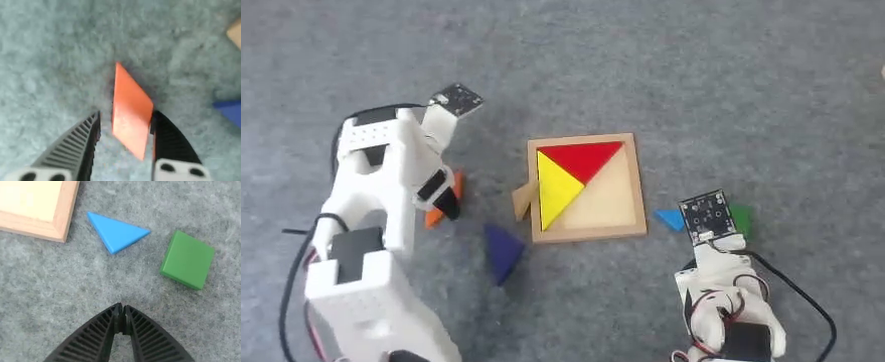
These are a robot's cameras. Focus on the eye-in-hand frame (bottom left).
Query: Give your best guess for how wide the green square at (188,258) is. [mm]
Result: The green square at (188,258): about 36mm.
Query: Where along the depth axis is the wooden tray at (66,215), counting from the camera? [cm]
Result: Roughly 12.9cm.
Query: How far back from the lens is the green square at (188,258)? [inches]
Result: It's about 5.6in away.
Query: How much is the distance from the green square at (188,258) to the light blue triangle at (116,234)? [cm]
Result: About 5.7cm.
